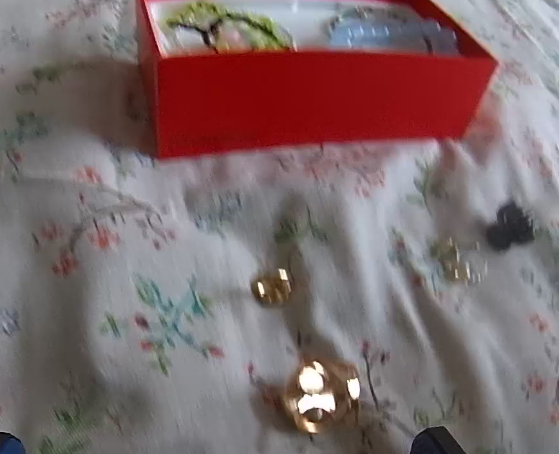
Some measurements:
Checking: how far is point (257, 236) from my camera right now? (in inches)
7.8 in

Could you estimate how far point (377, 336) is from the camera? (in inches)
7.0 in

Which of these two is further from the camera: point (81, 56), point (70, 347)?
point (81, 56)

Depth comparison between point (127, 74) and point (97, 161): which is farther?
point (127, 74)

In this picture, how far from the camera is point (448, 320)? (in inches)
7.4 in

